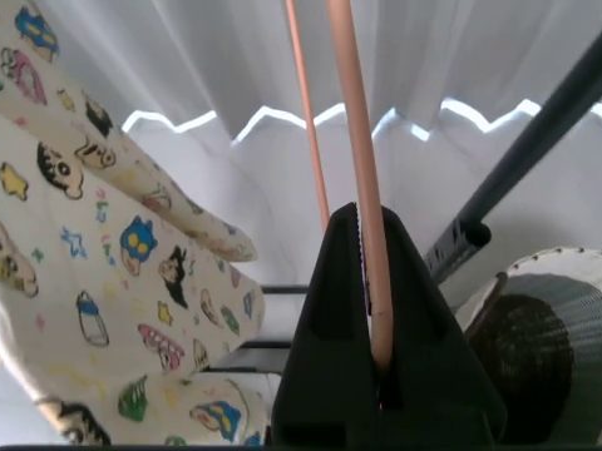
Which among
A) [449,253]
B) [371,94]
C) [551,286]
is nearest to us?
[449,253]

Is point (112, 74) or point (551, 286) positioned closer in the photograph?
point (551, 286)

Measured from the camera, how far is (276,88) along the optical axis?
1118mm

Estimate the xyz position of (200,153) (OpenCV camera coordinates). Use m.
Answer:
(-0.304, -0.217, 1.247)

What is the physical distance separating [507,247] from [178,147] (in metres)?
1.006

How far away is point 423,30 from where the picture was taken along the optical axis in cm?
86.4

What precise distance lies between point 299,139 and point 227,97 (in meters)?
0.238

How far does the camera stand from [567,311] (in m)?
0.859

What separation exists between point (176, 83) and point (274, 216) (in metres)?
0.443

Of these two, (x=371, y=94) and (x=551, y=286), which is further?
(x=371, y=94)

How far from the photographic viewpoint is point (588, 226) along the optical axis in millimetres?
1092

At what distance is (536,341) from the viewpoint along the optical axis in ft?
3.114

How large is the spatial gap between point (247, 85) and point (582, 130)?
99.3 cm

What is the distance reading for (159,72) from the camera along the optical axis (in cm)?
106.0

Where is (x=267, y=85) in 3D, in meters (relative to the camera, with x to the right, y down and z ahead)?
(-0.090, -0.380, 1.111)

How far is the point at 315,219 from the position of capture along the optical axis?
115.8 cm

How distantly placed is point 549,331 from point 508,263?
221mm

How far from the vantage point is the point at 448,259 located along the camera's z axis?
0.449 m

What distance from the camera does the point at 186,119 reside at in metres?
1.257

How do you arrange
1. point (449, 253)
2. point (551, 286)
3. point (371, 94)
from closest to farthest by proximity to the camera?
1. point (449, 253)
2. point (551, 286)
3. point (371, 94)

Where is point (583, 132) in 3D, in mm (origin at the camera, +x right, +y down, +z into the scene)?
(847, -280, 1155)

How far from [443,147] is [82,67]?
99.6 cm

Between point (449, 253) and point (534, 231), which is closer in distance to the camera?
point (449, 253)
